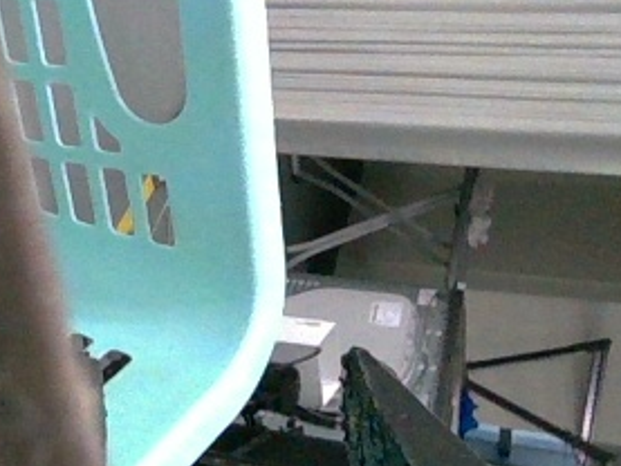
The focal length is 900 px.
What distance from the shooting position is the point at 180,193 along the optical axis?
0.267 meters

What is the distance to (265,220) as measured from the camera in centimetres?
26.4

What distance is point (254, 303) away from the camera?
0.891 feet

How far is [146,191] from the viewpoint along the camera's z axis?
0.915 feet

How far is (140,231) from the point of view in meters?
0.280

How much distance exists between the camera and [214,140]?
0.832 feet

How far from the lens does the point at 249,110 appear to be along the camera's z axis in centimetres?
24.7

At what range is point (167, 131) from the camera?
0.260 m

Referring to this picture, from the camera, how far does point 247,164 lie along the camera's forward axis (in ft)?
0.832
